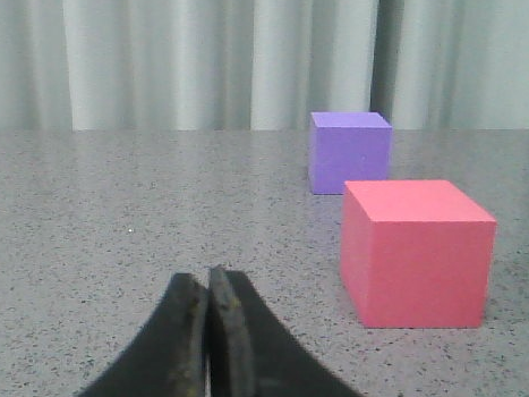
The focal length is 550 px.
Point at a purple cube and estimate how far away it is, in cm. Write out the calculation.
Pixel: (349, 151)
Edges: (309, 153), (390, 153)
Span in pixels = 390 − 309 = 81 px
Physical span ≈ 6.5 cm
Distance = focal length × physical span ÷ span in pixels = 550 × 6.5 ÷ 81 = 44.1 cm
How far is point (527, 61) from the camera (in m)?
0.670
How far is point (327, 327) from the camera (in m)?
0.292
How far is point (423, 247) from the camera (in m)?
0.277
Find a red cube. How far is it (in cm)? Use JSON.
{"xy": [416, 253], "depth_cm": 27.8}
